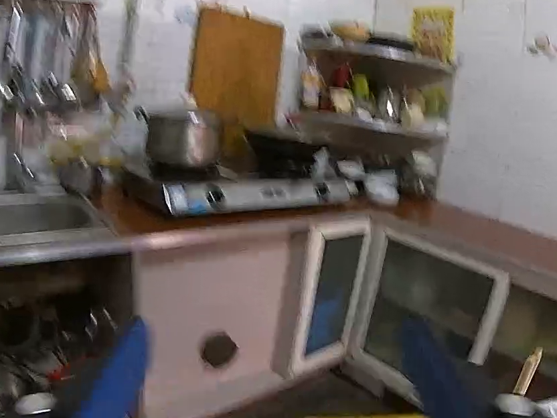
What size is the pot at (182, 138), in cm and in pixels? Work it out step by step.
Actual size ≈ 21.9 cm
Opposite edges: (146, 138), (220, 138)
Apparent size = 220 − 146 = 74 px
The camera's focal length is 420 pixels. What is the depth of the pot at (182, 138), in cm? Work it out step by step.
Distance = focal length × actual size / apparent size = 420 × 21.9 / 74 = 124.3 cm
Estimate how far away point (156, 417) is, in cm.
113.3
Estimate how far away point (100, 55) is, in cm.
125.4
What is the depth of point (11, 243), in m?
0.75
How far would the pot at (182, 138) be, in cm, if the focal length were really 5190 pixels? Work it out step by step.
Distance = focal length × actual size / apparent size = 5190 × 21.9 / 74 = 1536.0 cm
